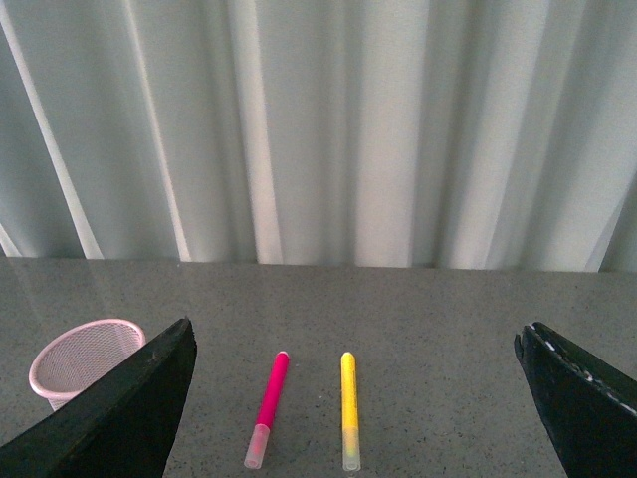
What's the camera depth reading for the spot at (147, 212) (inches)? Format: JSON
=> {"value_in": 26.5}
What's the camera depth reading for the spot at (159, 411) (inches)? Format: JSON
=> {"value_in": 3.2}
What's the camera depth reading for the spot at (9, 211) (inches)? Format: JSON
=> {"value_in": 25.2}
What's the camera depth reading for the spot at (72, 177) (inches)? Format: JSON
=> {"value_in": 23.0}
What's the camera depth reading for the spot at (16, 302) (inches)? Format: JSON
=> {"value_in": 22.8}
What's the camera depth reading for the spot at (536, 255) (inches)? Format: JSON
=> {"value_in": 26.0}
